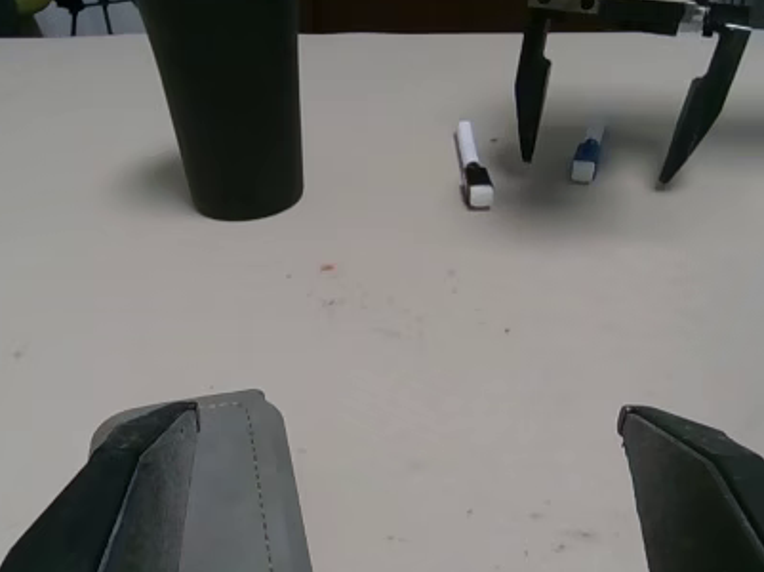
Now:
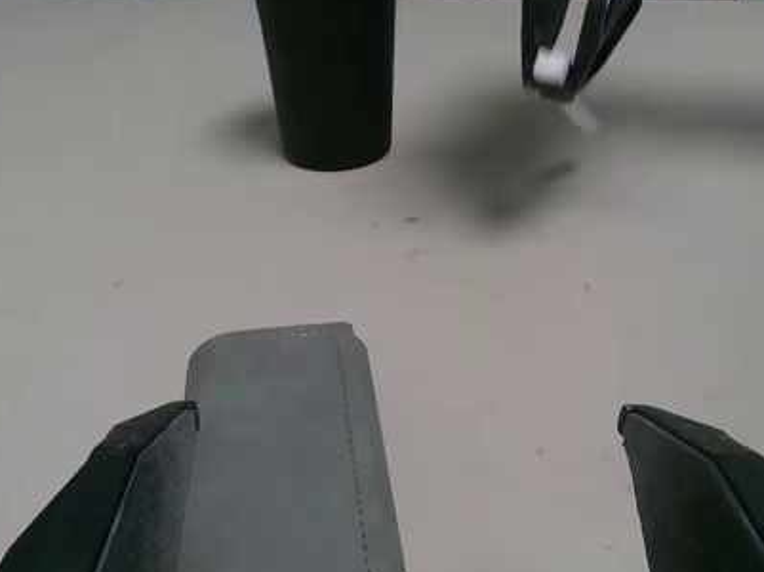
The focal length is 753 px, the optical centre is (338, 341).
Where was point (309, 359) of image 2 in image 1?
[220, 432]
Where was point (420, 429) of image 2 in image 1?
[343, 497]
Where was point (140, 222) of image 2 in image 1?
[42, 284]
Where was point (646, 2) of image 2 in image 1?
[552, 37]
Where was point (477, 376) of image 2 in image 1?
[401, 434]
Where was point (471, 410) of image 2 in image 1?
[396, 472]
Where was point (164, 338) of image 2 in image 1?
[68, 412]
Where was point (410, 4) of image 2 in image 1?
[313, 46]
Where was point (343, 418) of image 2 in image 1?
[258, 497]
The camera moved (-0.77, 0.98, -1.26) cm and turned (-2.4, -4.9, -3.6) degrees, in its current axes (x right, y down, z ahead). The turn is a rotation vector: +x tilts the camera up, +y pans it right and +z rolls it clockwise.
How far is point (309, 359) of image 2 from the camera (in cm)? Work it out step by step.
In image 1: (220, 432)
Lens distortion: small
Without the rotation = (220, 432) rotated by (2.4, 4.9, 3.6) degrees = (281, 394)
Disparity in y = 394 - 359 = 35 px
Pixels from centre = 394 - 341 = 53 px
Depth = (focal length × move down - pixels from centre × move ahead) / disparity = (753 × 0.98 - 53 × (-1.26)) / 35 = (737.94 - (-66.78)) / 35 = 804.72 / 35 = 23.0 cm
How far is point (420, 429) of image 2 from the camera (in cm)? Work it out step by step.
In image 1: (343, 497)
Lens distortion: small
Without the rotation = (343, 497) rotated by (2.4, 4.9, 3.6) degrees = (398, 467)
Disparity in y = 467 - 429 = 38 px
Pixels from centre = 467 - 341 = 126 px
Depth = (focal length × move down - pixels from centre × move ahead) / disparity = (753 × 0.98 - 126 × (-1.26)) / 38 = (737.94 - (-158.76)) / 38 = 896.7 / 38 = 23.6 cm
